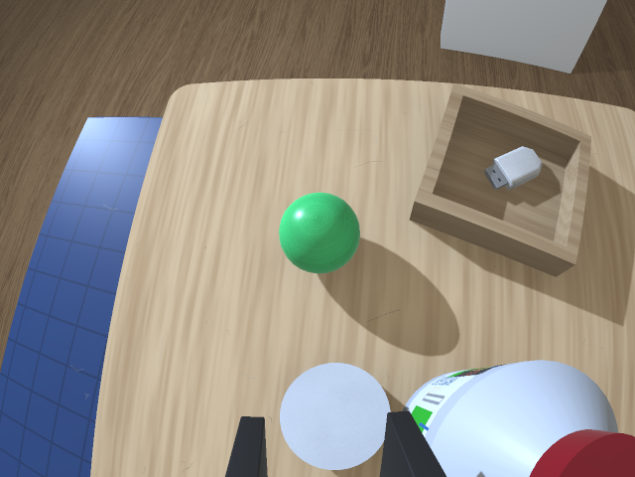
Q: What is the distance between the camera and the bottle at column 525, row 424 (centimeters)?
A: 8.7
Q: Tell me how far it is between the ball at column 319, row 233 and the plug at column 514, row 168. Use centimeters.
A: 12.8
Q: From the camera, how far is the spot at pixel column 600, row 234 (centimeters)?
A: 21.7
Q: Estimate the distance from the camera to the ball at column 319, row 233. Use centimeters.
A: 19.3
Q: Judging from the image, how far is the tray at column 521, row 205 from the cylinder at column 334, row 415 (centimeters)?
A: 16.3
